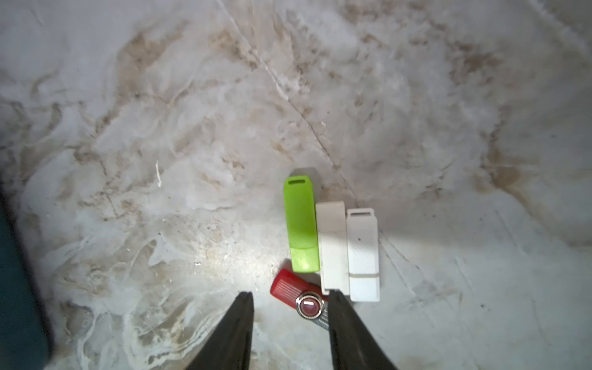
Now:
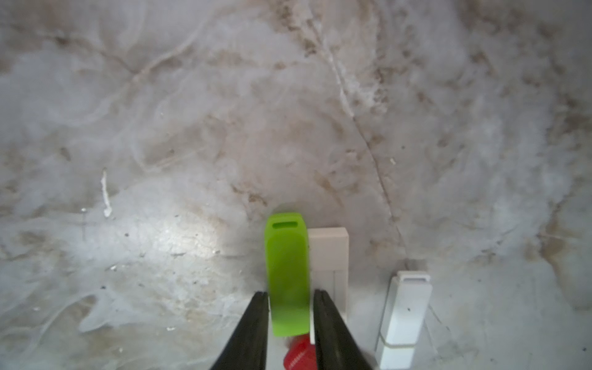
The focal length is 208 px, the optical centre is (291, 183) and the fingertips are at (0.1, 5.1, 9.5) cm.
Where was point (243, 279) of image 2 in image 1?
[237, 224]
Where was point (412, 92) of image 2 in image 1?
[325, 74]
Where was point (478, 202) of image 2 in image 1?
[406, 143]
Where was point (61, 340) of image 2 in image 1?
[140, 272]
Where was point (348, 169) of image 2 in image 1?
[292, 135]
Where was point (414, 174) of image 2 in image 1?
[342, 130]
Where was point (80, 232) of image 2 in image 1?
[147, 198]
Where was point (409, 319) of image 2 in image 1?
[364, 249]
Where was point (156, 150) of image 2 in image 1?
[180, 143]
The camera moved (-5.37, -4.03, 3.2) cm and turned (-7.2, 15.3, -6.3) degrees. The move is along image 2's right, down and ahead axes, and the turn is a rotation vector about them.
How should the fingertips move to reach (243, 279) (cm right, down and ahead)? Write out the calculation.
Match in image 1: (237, 224)
Lens distortion: small
Corrected for the turn = (237, 224) rotated by (7.2, -15.3, 6.3) degrees = (170, 190)
Shift in y = 190 − 279 = -89 px
Pixels from centre = 190 − 183 = 7 px
Depth = (focal length × move down − pixels from centre × move ahead) / shift = (208 × (-4.03) − 7 × 3.2) / (-89) = (-838.24 − 22.4) / (-89) = -860.64 / (-89) = 9.7 cm
Right of the camera ≈ -2.3 cm
Down from the camera ≈ 4.1 cm
Offset = (right, down, depth) − fingertips = (-2.3, 4.1, 9.7) − (0.1, 5.1, 9.5) = (-2.4, -1.0, 0.2) cm
Would closing now pinch that exact spot? maybe
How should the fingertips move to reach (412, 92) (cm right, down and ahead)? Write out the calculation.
Match in image 1: (325, 74)
Lens distortion: small
Corrected for the turn = (325, 74) rotated by (7.2, -15.3, 6.3) degrees = (284, 42)
Shift in x = 284 − 412 = -128 px
Pixels from centre = 284 − 291 = -7 px
Depth = (focal length × move right − pixels from centre × move ahead) / shift = (208 × (-5.37) − (-7) × 3.2) / (-128) = (-1116.96 − (-22.4)) / (-128) = -1094.56 / (-128) = 8.6 cm
Right of the camera ≈ 5.0 cm
Down from the camera ≈ -3.5 cm
Offset = (right, down, depth) − fingertips = (5.0, -3.5, 8.6) − (0.1, 5.1, 9.5) = (4.9, -8.6, -0.9) cm
Would closing now pinch that exact spot? no
